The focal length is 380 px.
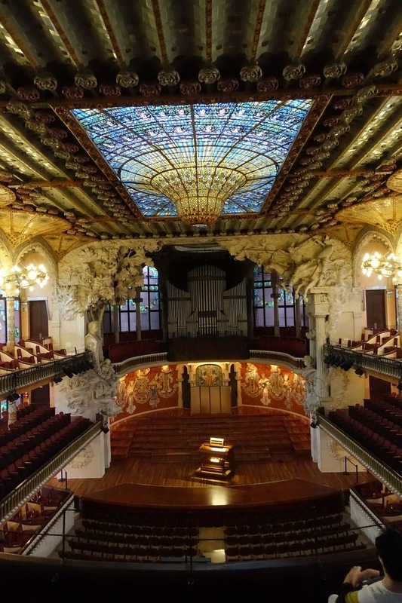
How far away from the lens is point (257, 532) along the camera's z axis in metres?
11.5

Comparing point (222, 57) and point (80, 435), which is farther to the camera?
point (80, 435)

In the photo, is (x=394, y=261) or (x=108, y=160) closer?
(x=108, y=160)

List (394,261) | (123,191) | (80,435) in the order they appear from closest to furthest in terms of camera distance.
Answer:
1. (123,191)
2. (394,261)
3. (80,435)

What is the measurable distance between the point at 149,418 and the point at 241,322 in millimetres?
7338

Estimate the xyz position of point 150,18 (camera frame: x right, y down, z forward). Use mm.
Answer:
(-547, -3065, 4129)

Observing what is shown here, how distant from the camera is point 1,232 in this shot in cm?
1191

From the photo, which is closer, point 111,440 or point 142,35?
point 142,35

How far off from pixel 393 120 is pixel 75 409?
15.0m

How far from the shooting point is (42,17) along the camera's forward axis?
4.05 m

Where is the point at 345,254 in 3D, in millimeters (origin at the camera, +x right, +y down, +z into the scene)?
(5842, -1902, 15391)

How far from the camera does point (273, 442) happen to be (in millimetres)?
17750

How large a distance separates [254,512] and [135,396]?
34.3ft

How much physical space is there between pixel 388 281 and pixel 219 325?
28.7ft

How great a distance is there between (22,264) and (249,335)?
11991mm

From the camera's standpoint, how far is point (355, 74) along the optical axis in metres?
4.77

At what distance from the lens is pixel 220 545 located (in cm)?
1192

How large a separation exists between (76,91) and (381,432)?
39.1 ft

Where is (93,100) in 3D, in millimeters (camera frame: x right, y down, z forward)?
(-1434, -2692, 5109)

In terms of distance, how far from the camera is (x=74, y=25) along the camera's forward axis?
4160mm

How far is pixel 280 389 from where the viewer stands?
21.5 metres

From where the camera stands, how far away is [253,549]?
1018 cm

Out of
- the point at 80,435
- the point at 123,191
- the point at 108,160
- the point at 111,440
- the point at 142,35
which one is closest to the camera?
the point at 142,35
